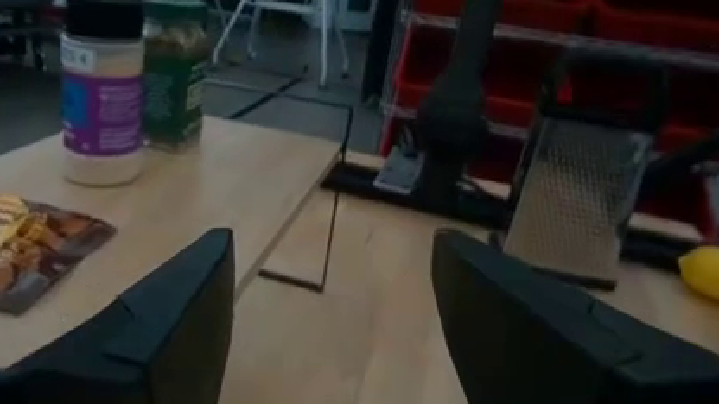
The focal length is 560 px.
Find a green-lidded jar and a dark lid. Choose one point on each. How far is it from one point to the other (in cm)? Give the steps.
Green-lidded jar: pixel (175, 14), depth: about 39.3 cm
Dark lid: pixel (99, 18), depth: about 31.4 cm
Difference across the image: about 3.5 cm
Depth difference = 39.3 - 31.4 = 7.9 cm
Straight-line distance = sqrt(difference across the image^2 + depth difference^2) = sqrt(3.5^2 + 7.9^2) = 8.6 cm
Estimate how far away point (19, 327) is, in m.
0.216
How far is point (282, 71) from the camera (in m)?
5.183
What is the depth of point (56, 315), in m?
0.226
